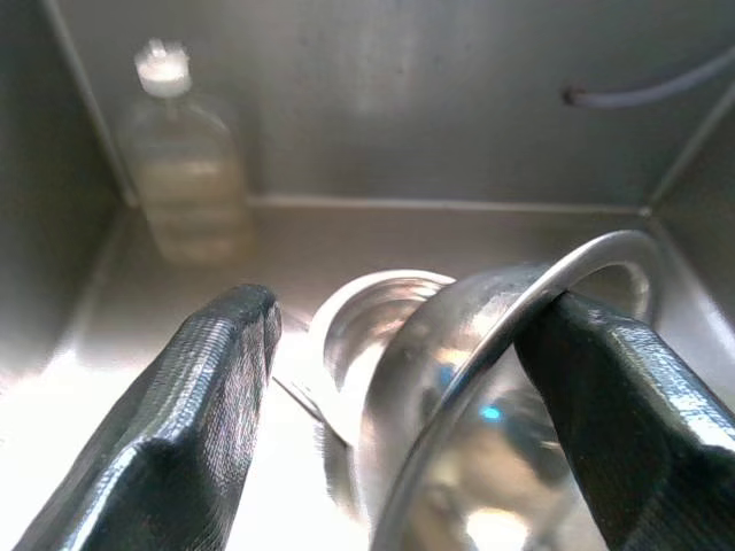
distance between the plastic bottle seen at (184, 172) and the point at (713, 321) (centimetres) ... 43.7
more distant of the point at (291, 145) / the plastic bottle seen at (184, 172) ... point at (291, 145)
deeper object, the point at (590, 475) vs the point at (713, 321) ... point at (713, 321)
